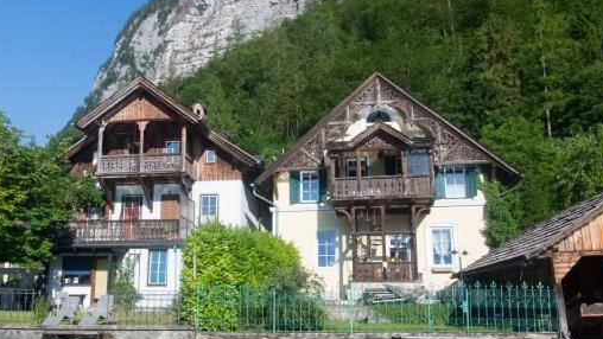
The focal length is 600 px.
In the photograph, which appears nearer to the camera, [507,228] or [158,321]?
[158,321]

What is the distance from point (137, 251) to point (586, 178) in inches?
913

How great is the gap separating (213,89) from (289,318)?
5482cm

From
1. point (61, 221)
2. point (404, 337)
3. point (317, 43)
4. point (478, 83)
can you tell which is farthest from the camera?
point (317, 43)

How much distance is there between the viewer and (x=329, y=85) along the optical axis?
202 ft

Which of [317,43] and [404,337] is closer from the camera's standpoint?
[404,337]

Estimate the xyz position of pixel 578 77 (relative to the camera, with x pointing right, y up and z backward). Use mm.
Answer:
(20452, 6798, -46514)

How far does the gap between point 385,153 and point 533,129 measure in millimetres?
17853

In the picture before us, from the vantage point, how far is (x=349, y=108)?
1297 inches

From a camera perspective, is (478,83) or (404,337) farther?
(478,83)

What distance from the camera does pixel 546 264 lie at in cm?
1912

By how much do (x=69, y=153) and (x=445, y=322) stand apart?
22.0m

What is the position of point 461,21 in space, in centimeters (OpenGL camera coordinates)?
(1715, 1595, -6707)

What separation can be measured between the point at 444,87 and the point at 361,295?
2728cm

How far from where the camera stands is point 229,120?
62438 millimetres

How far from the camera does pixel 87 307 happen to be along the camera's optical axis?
27580mm

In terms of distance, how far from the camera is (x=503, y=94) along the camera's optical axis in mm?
49567

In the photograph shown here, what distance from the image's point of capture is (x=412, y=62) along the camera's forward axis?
5834cm

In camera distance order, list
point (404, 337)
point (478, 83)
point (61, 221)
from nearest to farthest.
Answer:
point (404, 337) → point (61, 221) → point (478, 83)

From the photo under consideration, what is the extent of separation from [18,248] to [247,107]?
4487 cm

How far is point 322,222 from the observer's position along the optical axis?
3220 centimetres

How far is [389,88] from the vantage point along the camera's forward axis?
32927 mm

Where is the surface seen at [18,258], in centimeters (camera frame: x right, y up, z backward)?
(-1284, -406, -2651)
